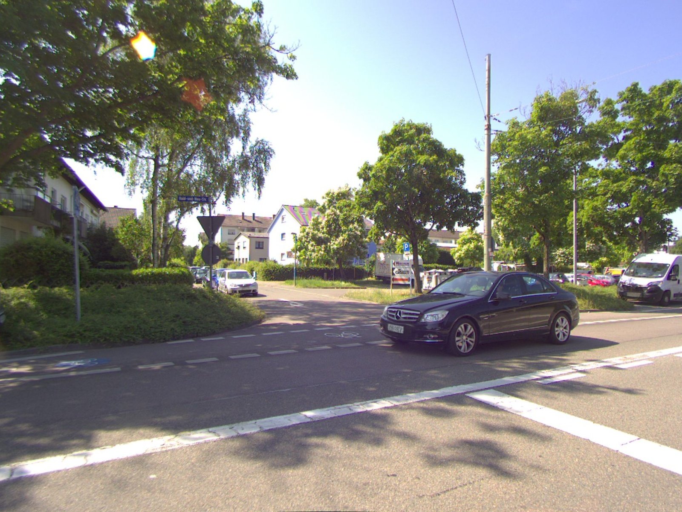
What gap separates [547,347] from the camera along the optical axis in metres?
7.94

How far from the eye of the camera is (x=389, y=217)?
2769cm

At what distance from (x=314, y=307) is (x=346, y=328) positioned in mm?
5613

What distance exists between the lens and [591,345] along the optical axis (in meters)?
8.17

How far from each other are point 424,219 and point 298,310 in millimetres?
14018

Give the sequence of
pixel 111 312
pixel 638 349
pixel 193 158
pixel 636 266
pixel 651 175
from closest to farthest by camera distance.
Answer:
pixel 638 349
pixel 111 312
pixel 193 158
pixel 636 266
pixel 651 175

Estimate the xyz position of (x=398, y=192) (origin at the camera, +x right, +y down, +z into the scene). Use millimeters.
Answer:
(2945, -3149, 21750)

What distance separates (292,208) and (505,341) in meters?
52.0

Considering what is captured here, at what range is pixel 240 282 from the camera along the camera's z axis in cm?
2286

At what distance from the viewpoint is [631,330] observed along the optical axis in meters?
10.5

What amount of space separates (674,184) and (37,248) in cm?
2927

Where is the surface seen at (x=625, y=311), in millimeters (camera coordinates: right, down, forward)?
(10507, 1986, 15822)

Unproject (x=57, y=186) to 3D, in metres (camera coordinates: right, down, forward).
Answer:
(-17.00, -4.01, 24.70)

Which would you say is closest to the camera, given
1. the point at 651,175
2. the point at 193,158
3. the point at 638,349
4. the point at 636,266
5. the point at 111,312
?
the point at 638,349

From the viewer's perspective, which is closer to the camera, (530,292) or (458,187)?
(530,292)

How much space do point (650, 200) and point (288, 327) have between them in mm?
25342

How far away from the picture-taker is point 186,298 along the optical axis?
11.2m

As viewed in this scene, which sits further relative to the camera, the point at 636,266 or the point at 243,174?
the point at 636,266

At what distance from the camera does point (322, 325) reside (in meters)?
10.5

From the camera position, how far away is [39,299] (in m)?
9.34

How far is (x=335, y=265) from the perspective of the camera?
160 feet

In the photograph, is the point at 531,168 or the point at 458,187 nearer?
the point at 531,168

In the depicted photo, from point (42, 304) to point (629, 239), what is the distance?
102ft
